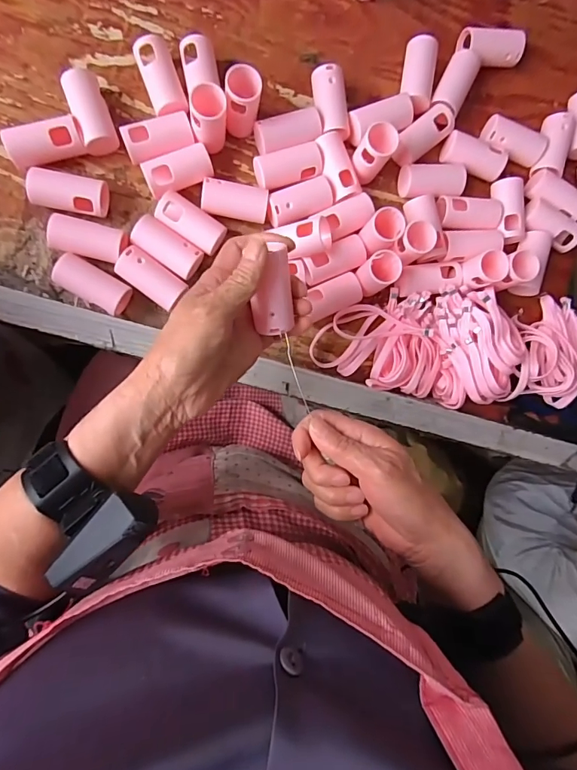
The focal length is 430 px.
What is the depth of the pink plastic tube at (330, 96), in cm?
42.0
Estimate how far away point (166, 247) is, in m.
0.39
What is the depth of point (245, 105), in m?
0.38
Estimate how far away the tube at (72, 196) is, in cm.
38.2
